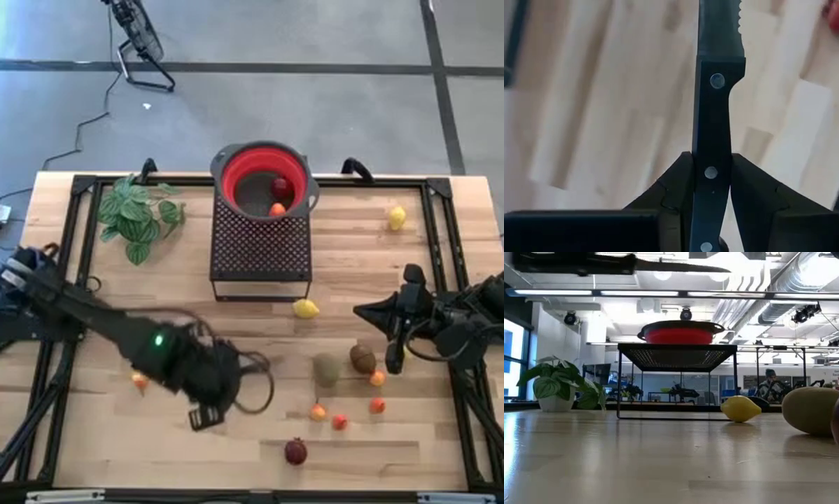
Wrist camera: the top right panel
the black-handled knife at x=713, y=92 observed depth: 3.5 inches
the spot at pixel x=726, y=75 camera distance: 3.4 inches
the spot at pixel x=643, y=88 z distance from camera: 10.1 inches
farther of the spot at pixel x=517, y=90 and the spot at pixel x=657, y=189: the spot at pixel x=517, y=90
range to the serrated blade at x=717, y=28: 3.5 inches
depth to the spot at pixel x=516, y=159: 10.7 inches
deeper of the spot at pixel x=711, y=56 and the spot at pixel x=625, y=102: the spot at pixel x=625, y=102
